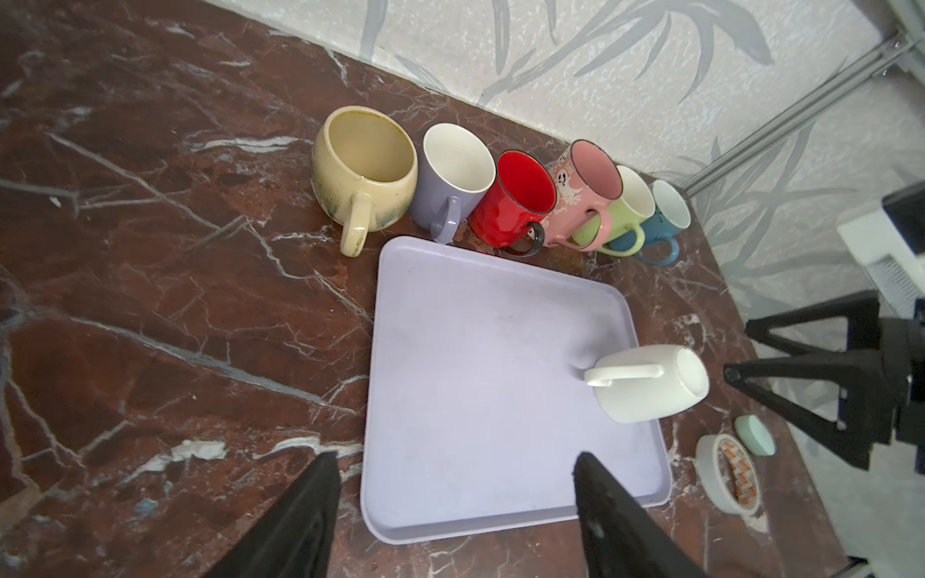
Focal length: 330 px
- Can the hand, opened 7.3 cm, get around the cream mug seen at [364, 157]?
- No.
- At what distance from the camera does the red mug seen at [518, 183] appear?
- Around 42.6 cm.
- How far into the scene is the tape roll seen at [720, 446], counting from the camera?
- Around 46.7 cm.
